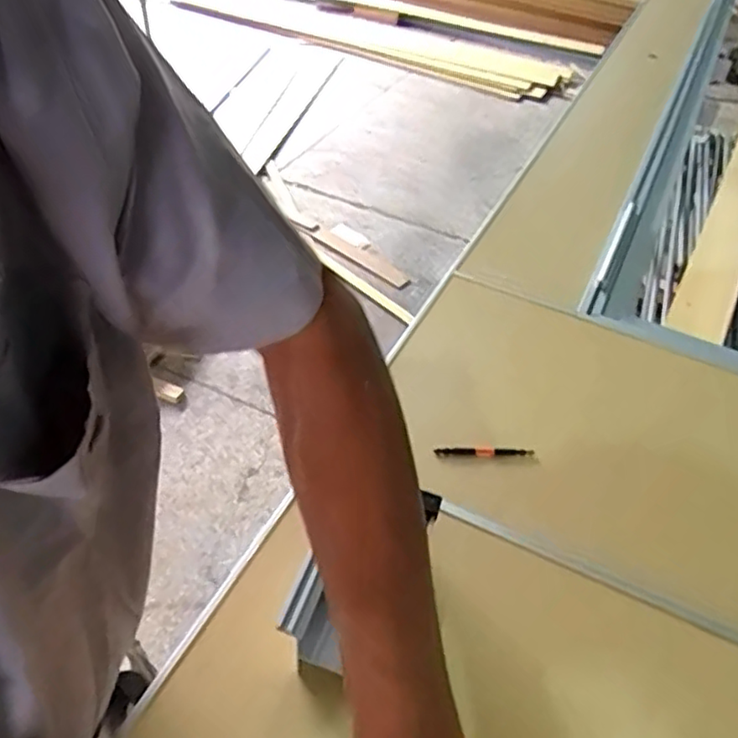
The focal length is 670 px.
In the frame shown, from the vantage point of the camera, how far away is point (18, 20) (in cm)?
23.0

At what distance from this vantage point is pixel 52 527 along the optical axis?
0.971 ft

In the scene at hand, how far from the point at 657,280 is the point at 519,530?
2023 mm

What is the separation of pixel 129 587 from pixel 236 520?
4.527ft

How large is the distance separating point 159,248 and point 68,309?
0.153 ft

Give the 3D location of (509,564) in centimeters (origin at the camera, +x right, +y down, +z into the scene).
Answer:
(12.0, 16.8, 57.5)

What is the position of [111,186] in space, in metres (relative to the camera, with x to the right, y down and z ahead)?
(-0.098, -0.069, 0.254)

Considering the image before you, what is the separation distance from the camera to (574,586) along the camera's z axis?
560 mm

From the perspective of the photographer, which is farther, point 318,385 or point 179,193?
point 318,385

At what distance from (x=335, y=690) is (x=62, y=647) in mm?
190

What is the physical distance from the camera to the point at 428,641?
0.33m

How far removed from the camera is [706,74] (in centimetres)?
156.6

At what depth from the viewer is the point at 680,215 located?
2.45 m

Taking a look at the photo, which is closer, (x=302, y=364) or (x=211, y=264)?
(x=211, y=264)

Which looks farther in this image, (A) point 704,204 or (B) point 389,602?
(A) point 704,204

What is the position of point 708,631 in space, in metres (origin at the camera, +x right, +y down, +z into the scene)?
(0.270, 0.209, 0.534)

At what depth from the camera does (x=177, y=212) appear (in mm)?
297

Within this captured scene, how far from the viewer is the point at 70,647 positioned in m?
0.39

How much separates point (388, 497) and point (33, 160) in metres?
0.21

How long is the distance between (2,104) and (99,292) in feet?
0.26

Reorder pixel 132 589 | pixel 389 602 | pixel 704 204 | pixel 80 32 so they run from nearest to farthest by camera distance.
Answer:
pixel 80 32
pixel 389 602
pixel 132 589
pixel 704 204

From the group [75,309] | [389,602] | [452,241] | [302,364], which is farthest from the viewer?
[452,241]

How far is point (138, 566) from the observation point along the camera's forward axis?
0.42 meters
